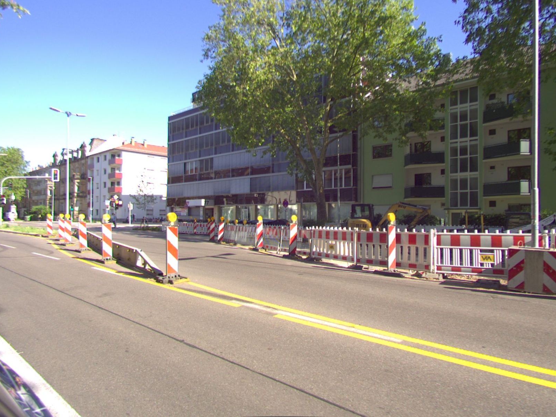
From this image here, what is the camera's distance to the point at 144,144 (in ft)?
252

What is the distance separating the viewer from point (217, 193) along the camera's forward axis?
1843 inches

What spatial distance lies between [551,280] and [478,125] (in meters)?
27.3

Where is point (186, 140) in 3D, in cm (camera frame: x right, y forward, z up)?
(-1355, 5187, 983)

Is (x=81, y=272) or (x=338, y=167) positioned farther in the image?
(x=338, y=167)

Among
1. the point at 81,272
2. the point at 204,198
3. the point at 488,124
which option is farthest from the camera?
the point at 204,198

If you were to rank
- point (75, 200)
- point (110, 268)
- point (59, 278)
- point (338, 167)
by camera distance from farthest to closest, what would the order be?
point (75, 200)
point (338, 167)
point (110, 268)
point (59, 278)

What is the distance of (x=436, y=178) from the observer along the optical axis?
97.2ft

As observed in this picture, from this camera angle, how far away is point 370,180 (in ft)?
107

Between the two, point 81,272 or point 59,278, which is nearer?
point 59,278

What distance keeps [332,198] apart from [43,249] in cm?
2503

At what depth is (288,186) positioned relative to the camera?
3844cm

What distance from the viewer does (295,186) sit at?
38024 millimetres

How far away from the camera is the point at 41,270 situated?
9584mm

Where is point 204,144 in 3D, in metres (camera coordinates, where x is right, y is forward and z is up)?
(-10.44, 49.38, 8.85)

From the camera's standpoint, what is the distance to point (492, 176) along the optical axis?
88.0ft

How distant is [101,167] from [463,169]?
69320 millimetres

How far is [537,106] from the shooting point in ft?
21.2

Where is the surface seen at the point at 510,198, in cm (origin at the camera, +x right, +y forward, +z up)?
(1770, 2596, 74)

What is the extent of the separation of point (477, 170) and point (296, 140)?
16646 mm

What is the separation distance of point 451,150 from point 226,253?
76.3 ft

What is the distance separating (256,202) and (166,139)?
22.5 meters

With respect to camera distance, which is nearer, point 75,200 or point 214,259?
point 214,259
